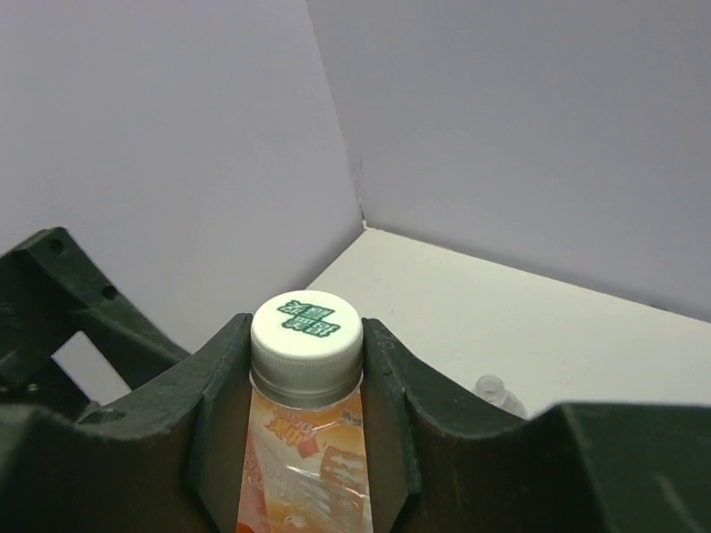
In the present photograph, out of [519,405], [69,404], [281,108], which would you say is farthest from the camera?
[281,108]

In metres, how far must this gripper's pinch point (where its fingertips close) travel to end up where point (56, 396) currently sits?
0.154

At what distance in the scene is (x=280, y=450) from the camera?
0.445ft

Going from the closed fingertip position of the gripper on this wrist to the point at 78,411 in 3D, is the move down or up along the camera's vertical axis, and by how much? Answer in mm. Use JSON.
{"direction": "down", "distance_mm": 54}

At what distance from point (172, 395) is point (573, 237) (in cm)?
80.0

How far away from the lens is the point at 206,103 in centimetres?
69.2

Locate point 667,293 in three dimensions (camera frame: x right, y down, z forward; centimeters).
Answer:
(46.2, 4.0, 75.1)

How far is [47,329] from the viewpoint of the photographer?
0.210 meters

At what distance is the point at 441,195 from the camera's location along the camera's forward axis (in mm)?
898

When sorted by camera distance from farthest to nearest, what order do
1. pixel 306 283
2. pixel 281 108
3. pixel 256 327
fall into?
pixel 306 283 > pixel 281 108 > pixel 256 327

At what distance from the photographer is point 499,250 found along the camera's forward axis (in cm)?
89.6

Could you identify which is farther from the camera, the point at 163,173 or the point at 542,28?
the point at 163,173

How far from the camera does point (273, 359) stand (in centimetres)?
11.7

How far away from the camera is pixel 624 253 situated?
749mm

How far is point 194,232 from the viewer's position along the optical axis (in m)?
0.738

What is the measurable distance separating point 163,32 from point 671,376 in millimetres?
815

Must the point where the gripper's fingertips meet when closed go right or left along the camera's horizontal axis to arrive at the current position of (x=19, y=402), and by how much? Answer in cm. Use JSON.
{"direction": "left", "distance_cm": 13.6}

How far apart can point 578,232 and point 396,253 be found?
1.120ft

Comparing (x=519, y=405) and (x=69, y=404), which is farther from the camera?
(x=519, y=405)

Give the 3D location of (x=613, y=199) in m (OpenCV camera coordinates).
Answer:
(0.361, -0.095, 0.705)

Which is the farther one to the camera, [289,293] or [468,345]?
[468,345]

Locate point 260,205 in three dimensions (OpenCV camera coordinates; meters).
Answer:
(-0.167, -0.106, 0.832)

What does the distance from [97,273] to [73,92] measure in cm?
44.6

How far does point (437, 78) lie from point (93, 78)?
484 millimetres

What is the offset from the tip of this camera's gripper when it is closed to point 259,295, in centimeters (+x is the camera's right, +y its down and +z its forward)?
(-16.5, 3.7, 74.2)

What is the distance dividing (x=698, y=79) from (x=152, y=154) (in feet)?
2.187

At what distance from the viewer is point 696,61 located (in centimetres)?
54.9
